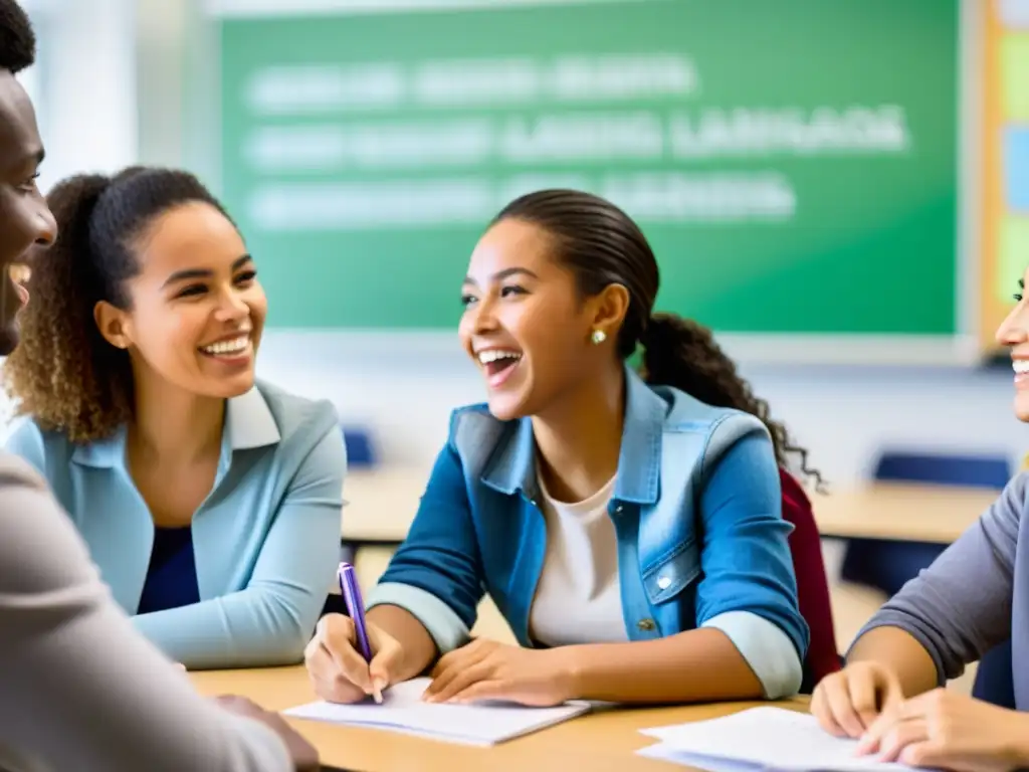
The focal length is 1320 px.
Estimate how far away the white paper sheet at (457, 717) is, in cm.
152.5
